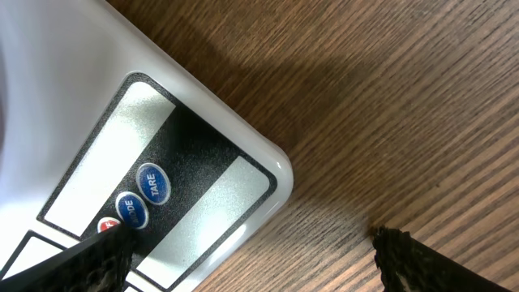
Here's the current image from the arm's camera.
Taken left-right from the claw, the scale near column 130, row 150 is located 40 mm to the left.
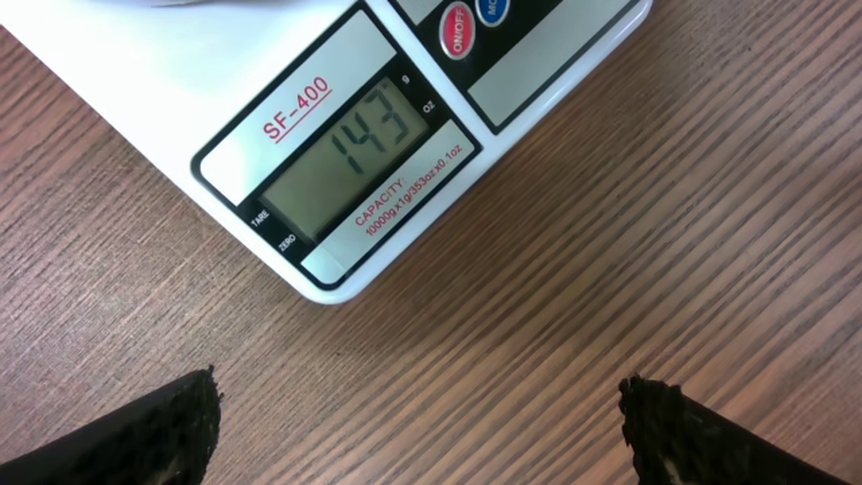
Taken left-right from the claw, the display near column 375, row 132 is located 17 mm to the left.
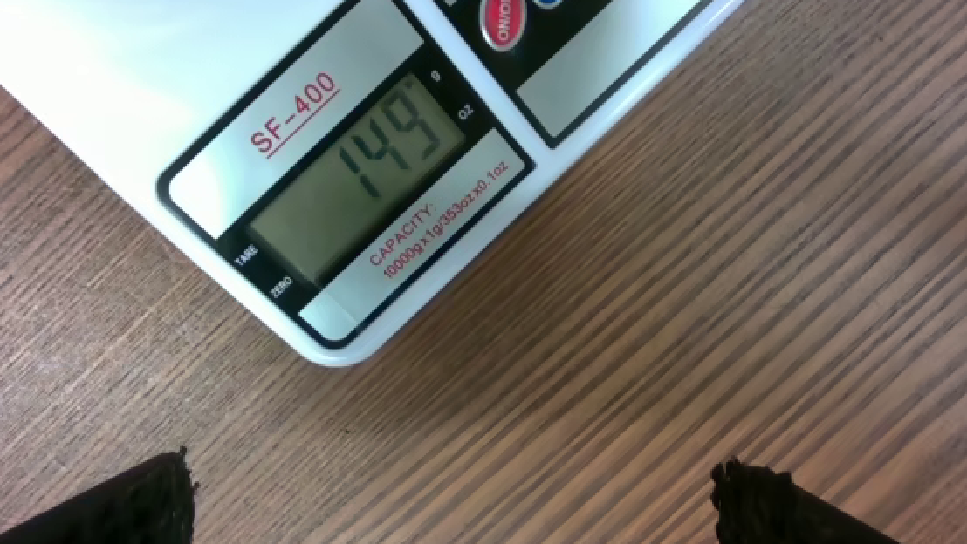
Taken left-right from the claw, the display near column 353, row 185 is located 26 mm to the left.
